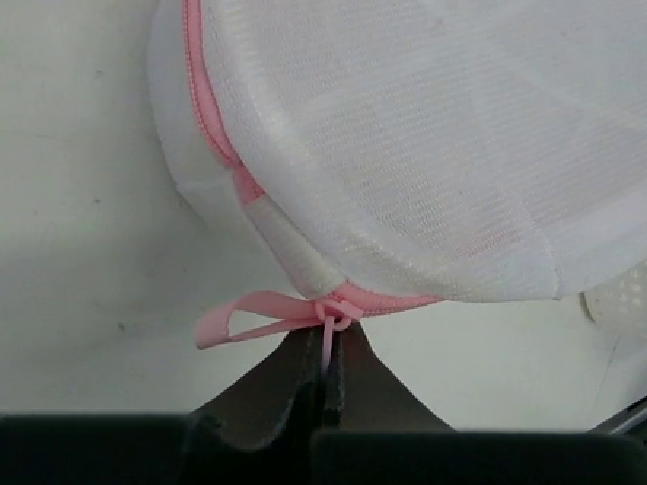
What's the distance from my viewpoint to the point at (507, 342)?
40.6 centimeters
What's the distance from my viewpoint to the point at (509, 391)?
41.1 centimeters
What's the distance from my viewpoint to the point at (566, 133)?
14.1 centimeters
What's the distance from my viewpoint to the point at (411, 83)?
12.5 centimeters
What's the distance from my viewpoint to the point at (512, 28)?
13.7 centimeters
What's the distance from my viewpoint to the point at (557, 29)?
14.4 centimeters
